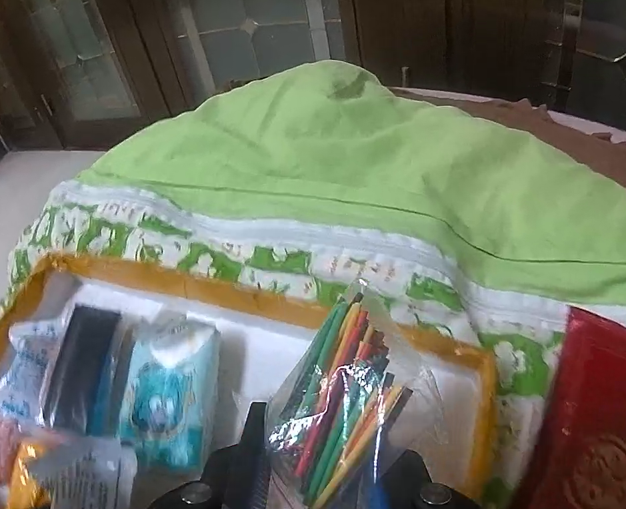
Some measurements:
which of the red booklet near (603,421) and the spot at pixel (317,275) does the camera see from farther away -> The spot at pixel (317,275).
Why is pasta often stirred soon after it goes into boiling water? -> Stirring keeps the pieces from sticking together.
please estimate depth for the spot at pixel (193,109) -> 118 cm.
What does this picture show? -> It shows a gripper holding a see-through bag of multicoloured sticks over a tray containing small packets, with green fabric behind it.
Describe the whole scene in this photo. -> A gripper holds a clear bag of thin colourful sticks above a shallow white tray with a yellowish-brown rim, which has several small packets at its left side. Around the tray is green fabric, some of it plain and some patterned in green and white, and a red object with an embossed design is at the right. Dark wooden panels with glass panes stand in the background.
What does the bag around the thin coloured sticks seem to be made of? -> It seems to be made of clear plastic.
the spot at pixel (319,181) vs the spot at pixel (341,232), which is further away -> The spot at pixel (319,181).
